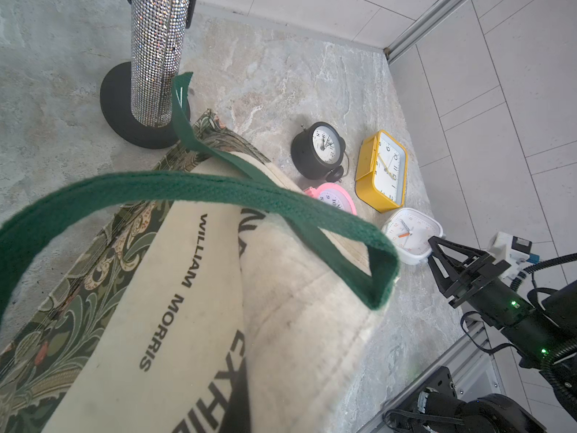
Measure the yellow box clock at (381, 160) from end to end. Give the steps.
Actual size ≈ 16.2 cm
Endpoints: (379, 211), (383, 130)
Size in the image = √((383 - 379)² + (211 - 130)²) = 81 px
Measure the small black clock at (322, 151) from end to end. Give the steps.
Actual size ≈ 9.7 cm
Endpoints: (291, 149), (344, 153)
Size in the image = √((344 - 291)² + (153 - 149)²) = 53 px
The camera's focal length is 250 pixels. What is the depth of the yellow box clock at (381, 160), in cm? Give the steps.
Distance = focal length × actual size / size in the image = 250 × 16.2 / 81 = 50.0 cm
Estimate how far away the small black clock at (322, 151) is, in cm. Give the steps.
Distance = focal length × actual size / size in the image = 250 × 9.7 / 53 = 45.8 cm
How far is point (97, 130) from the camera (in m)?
0.306
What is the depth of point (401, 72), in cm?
67.7
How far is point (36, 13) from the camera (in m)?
0.298
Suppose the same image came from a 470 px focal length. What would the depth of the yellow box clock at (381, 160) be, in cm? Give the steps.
Distance = focal length × actual size / size in the image = 470 × 16.2 / 81 = 94.0 cm
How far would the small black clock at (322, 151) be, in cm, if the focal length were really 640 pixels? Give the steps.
Distance = focal length × actual size / size in the image = 640 × 9.7 / 53 = 117.1 cm
